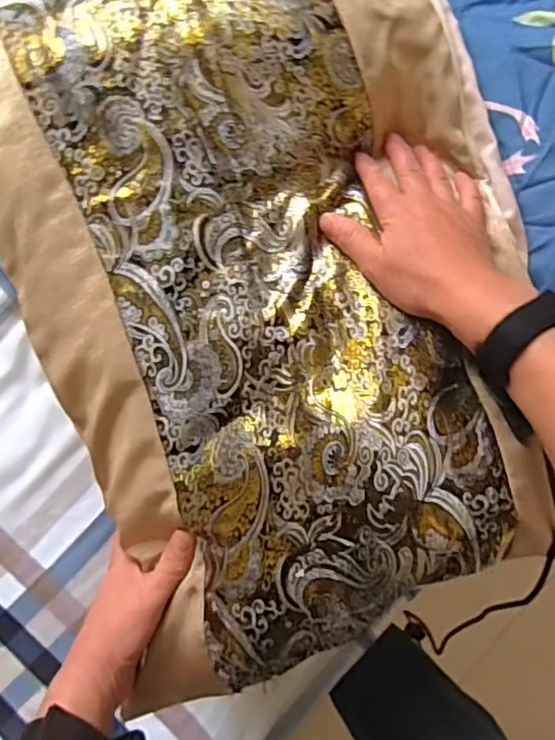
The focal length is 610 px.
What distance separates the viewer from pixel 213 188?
45.5 cm

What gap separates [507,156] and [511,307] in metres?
0.201

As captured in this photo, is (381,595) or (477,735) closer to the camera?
(381,595)

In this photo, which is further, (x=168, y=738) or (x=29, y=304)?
(x=168, y=738)

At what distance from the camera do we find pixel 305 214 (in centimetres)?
46.2

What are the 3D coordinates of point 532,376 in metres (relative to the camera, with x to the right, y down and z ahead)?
(0.151, 0.003, 0.359)

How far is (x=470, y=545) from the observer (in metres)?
0.448

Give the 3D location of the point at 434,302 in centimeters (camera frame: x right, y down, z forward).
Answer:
(10.8, -4.7, 41.2)

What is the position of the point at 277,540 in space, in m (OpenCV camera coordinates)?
(0.001, 0.119, 0.449)

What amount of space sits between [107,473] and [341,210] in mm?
284

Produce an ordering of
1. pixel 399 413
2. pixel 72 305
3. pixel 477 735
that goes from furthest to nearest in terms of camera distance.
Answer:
pixel 477 735 → pixel 72 305 → pixel 399 413

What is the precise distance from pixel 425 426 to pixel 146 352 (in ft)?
0.694

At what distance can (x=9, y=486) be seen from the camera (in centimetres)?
68.1

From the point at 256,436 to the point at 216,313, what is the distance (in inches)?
3.84

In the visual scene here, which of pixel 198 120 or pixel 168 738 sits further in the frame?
pixel 168 738

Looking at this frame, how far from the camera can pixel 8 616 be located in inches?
26.78

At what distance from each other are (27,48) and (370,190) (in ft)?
0.945

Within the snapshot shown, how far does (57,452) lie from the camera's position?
27.09 inches

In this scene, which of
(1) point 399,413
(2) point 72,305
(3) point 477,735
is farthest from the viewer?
(3) point 477,735

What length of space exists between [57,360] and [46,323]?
3.1cm

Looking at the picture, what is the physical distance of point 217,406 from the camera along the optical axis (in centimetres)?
46.6

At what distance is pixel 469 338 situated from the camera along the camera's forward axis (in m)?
0.392

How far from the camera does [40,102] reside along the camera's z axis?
44.7 cm
